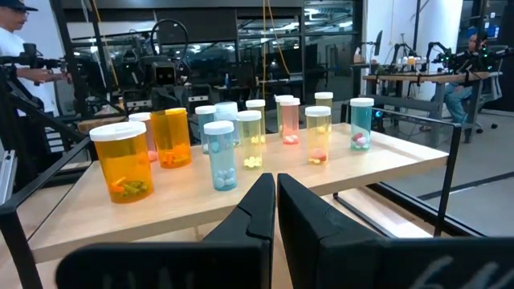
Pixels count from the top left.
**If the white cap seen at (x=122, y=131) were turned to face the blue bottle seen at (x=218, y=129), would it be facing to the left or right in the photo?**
right

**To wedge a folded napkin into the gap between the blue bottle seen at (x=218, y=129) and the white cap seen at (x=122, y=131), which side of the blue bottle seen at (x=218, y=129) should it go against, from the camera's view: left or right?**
left

